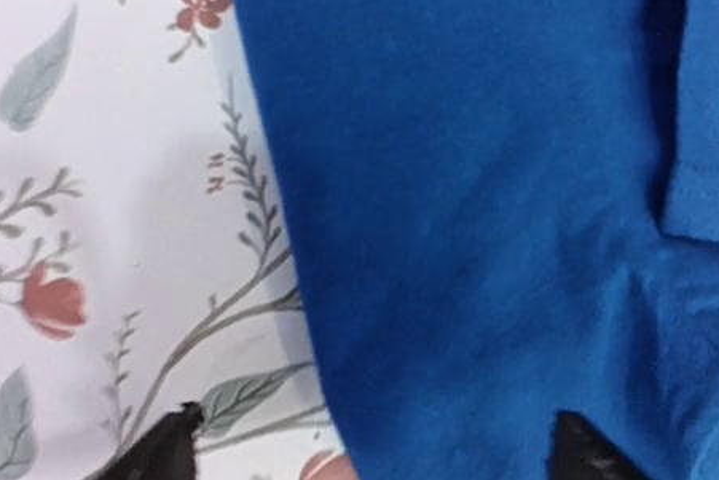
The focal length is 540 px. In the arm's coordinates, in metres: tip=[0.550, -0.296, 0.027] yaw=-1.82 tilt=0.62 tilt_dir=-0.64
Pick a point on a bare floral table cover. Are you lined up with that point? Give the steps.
Bare floral table cover: at (80, 271)
Where the gripper would land if it went straight down: (351, 412)
Offset right in the picture: about -0.059 m
Offset up in the picture: about 0.030 m
Picture right, in the arm's axes = (cos(yaw), sin(yaw)) = (cos(-1.82), sin(-1.82)) = (-0.247, -0.969)
Picture up, in the arm's axes = (-sin(yaw), cos(yaw)) = (0.969, -0.247)
Move = offset right * picture right + offset up * picture up = -0.059 * (-0.247, -0.969) + 0.030 * (0.969, -0.247) = (0.044, 0.050) m
Target = tip + move = (0.550, -0.296) + (0.044, 0.050) = (0.594, -0.246) m
Length of the move = sqrt(0.044^2 + 0.050^2) = 0.067 m
Lined up (within 0.02 m)? 0.067 >= 0.02, so no
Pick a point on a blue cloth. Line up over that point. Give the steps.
Blue cloth: at (558, 67)
Where the gripper would land if it went straight down: (351, 412)
Offset right in the picture: about 0.050 m
Offset up in the picture: about 0.080 m
Picture right, in the arm's axes = (cos(yaw), sin(yaw)) = (cos(-1.82), sin(-1.82)) = (-0.247, -0.969)
Picture up, in the arm's axes = (-sin(yaw), cos(yaw)) = (0.969, -0.247)
Move = offset right * picture right + offset up * picture up = 0.050 * (-0.247, -0.969) + 0.080 * (0.969, -0.247) = (0.065, -0.068) m
Target = tip + move = (0.550, -0.296) + (0.065, -0.068) = (0.615, -0.364) m
Length of the move = sqrt(0.065^2 + (-0.068)^2) = 0.094 m
Lined up before moving (within 0.02 m)? 0.094 >= 0.02, so no
